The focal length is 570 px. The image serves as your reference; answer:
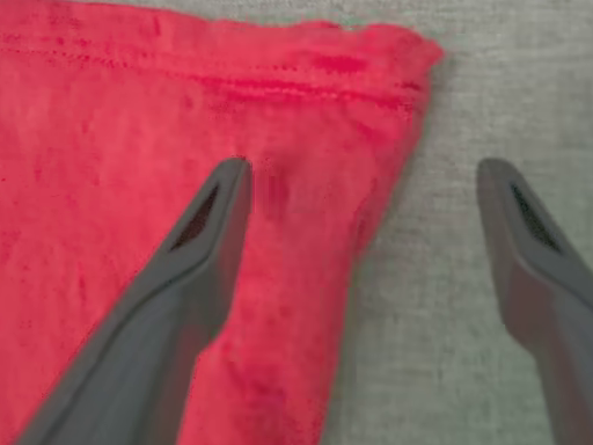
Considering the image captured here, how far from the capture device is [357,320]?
13.6cm

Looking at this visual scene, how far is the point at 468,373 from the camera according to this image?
12.8cm

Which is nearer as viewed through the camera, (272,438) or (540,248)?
(540,248)

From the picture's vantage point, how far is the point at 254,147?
0.139 metres

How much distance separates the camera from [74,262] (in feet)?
0.493

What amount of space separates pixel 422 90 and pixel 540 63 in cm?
3.0

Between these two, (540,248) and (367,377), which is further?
(367,377)

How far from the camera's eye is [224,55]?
145 mm

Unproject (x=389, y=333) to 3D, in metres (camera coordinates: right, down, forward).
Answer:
(0.022, 0.025, 0.133)

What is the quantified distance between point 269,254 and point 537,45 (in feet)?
0.273

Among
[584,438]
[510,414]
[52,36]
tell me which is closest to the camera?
[584,438]

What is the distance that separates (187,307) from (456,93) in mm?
88

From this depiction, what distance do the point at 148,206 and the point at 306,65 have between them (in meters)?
0.053

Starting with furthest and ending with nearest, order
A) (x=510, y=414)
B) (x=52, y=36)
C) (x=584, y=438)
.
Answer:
(x=52, y=36) → (x=510, y=414) → (x=584, y=438)

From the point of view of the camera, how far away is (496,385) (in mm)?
127

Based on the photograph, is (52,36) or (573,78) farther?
(52,36)

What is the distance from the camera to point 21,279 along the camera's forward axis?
0.154m

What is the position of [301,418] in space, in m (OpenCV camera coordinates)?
(0.001, 0.043, 0.133)

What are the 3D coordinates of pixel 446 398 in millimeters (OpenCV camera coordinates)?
(34, 39, 129)

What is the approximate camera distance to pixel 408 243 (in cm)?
13.4

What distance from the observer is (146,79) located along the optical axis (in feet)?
0.499

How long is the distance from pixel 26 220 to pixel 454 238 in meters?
0.111
